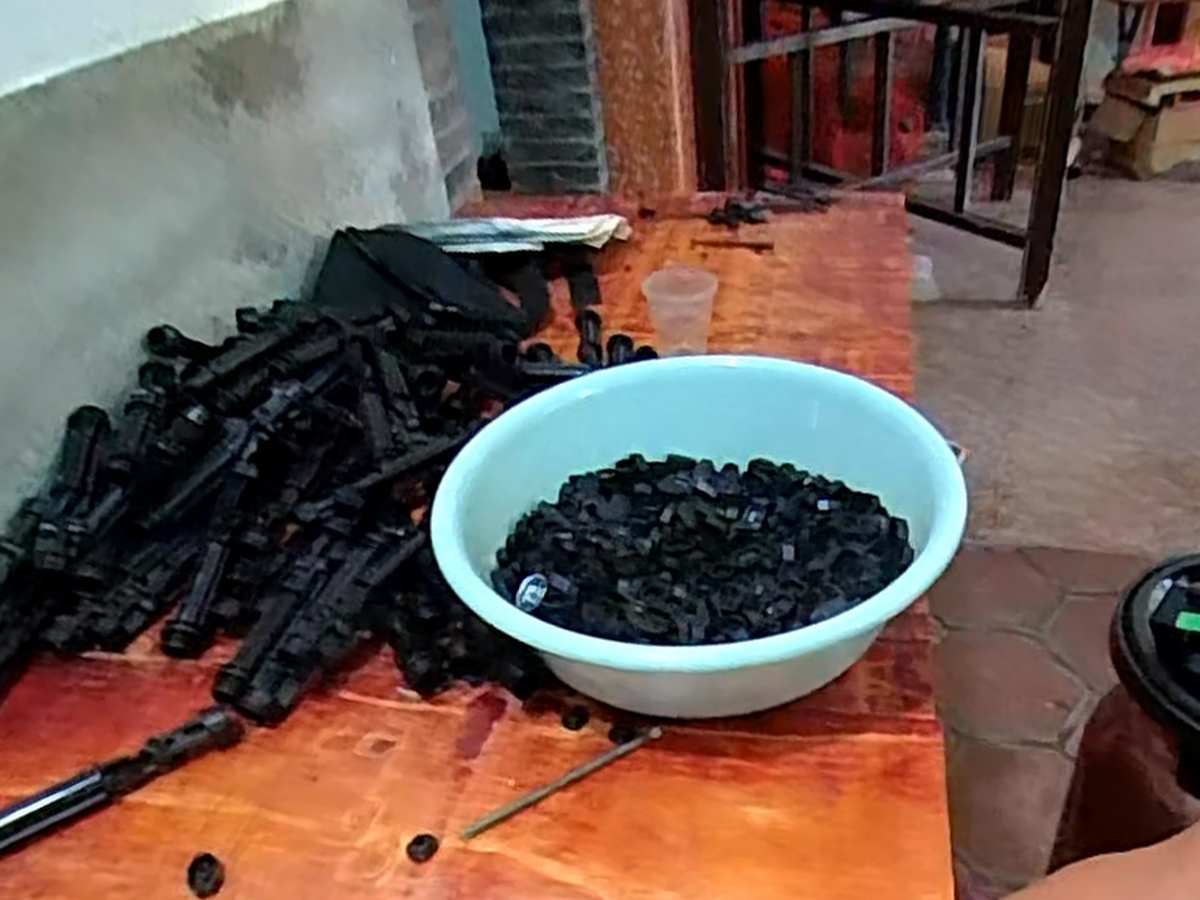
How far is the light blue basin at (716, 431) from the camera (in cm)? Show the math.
Edge pixels: (428, 532), (965, 532)
True size ≈ 33.0 cm
Apparent size = 965 - 428 = 537 px
Focal length ≈ 960 px
Distance from the camera = focal length * true size / apparent size = 960 * 33.0 / 537 = 59.0 cm
